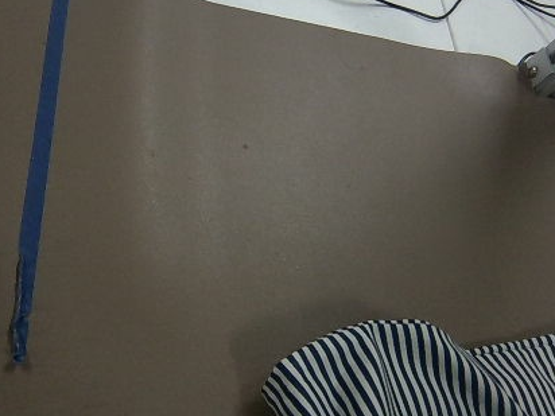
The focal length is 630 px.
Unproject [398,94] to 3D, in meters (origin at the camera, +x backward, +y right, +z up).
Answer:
(-0.460, 0.087, 0.082)

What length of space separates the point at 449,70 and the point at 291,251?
219 mm

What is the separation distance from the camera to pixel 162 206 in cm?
34.8

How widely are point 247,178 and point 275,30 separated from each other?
0.127 meters

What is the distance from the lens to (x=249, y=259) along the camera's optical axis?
357 millimetres

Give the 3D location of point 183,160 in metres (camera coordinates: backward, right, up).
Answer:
(-0.367, -0.055, 0.028)

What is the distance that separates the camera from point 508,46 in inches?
28.48

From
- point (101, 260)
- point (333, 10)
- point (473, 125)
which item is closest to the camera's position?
point (101, 260)

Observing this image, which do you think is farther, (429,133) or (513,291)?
(429,133)

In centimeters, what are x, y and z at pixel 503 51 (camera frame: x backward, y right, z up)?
(-71.5, 25.1, 17.5)

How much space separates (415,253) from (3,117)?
0.853 ft

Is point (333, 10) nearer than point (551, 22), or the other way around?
point (333, 10)

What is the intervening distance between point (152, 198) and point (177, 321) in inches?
2.76

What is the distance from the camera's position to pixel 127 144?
356 millimetres

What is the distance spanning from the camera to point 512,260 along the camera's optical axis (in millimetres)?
433

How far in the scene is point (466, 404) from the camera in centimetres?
36.2

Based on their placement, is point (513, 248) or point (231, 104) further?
point (513, 248)

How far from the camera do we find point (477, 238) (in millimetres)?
429

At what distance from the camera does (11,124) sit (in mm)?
334

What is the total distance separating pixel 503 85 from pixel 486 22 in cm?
25.7

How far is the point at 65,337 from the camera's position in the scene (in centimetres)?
29.8

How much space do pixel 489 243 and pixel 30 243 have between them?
0.956 feet

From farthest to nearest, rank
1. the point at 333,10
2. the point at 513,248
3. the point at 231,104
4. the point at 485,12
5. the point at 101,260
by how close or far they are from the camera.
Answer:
1. the point at 485,12
2. the point at 333,10
3. the point at 513,248
4. the point at 231,104
5. the point at 101,260
